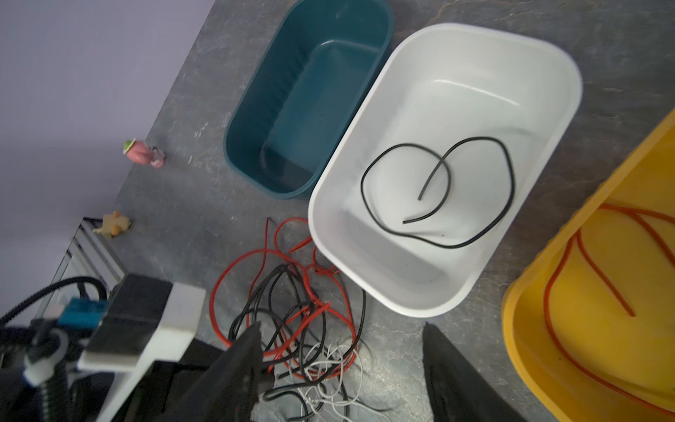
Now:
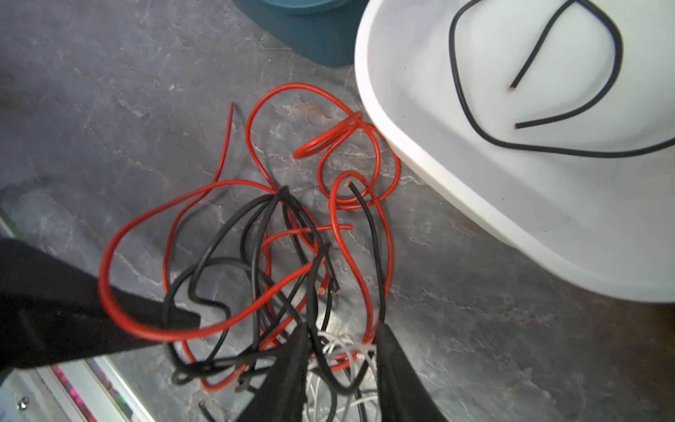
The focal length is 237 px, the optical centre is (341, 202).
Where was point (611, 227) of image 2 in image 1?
[452, 277]
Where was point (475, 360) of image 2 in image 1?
[404, 363]
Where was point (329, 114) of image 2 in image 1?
hidden
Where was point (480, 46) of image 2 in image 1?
[384, 181]
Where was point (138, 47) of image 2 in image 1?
[214, 197]
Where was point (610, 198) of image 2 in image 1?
[458, 259]
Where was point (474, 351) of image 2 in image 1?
[403, 357]
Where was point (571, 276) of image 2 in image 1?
[394, 309]
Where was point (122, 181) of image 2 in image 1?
[210, 274]
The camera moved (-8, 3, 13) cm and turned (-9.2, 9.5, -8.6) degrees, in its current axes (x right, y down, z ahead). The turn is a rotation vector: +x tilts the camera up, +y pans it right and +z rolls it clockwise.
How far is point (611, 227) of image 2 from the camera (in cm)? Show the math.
In image 1: (452, 277)
Lens distortion: small
Without the rotation = (452, 277) rotated by (9.2, -9.5, 8.6) degrees = (396, 245)
Shift in x = 396 − 611 = -215 px
Pixels from centre = 396 − 341 = 55 px
Depth = (focal length × move right − pixels from centre × move ahead) / shift = (237 × (-8) − 55 × 13) / (-215) = (-1896 − 715) / (-215) = -2611 / (-215) = 12.1 cm
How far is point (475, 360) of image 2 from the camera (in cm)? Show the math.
In image 1: (404, 363)
Lens distortion: small, but non-square pixels can throw off triangulation
Depth ≈ 14.3 cm
